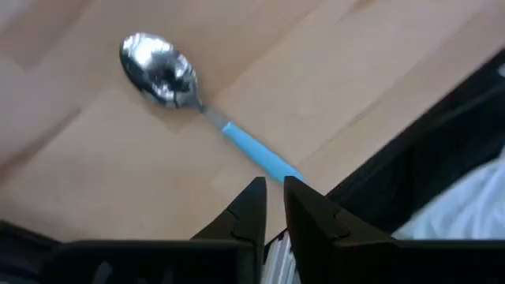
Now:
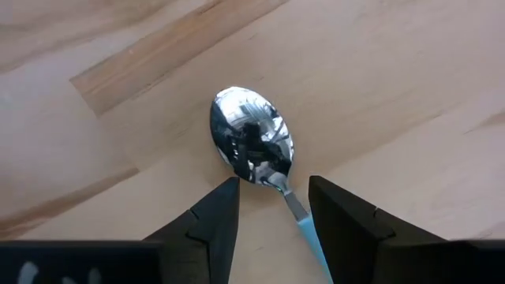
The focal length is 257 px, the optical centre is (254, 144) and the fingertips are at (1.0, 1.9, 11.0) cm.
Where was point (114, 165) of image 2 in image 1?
[58, 109]
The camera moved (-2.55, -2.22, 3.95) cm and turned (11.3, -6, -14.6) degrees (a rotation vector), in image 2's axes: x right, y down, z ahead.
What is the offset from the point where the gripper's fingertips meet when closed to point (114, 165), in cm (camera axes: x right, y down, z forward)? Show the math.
In image 1: (58, 109)
Lens distortion: small
Corrected for the turn = (58, 109) rotated by (-11.3, 6, 14.6) degrees = (109, 119)
Parallax in y = 119 - 165 = -46 px
Pixels from centre = 119 - 144 = -25 px
Depth = (focal length × move down - pixels from centre × move ahead) / parallax = (257 × (-2.22) - (-25) × 3.95) / (-46) = (-570.54 - (-98.75)) / (-46) = -471.79 / (-46) = 10.3 cm
Right of the camera = (x - centre x) × depth / focal length = (114 - 254) × 10.3 / 257 = -5.6 cm
Down from the camera = (y - centre y) × depth / focal length = (165 - 144) × 10.3 / 257 = 0.8 cm
From the fingertips = (right, down, depth) - fingertips = (-5.6, 0.8, 10.3) - (1.0, 1.9, 11.0) = (-6.6, -1.1, -0.7) cm
Between the fingers? no
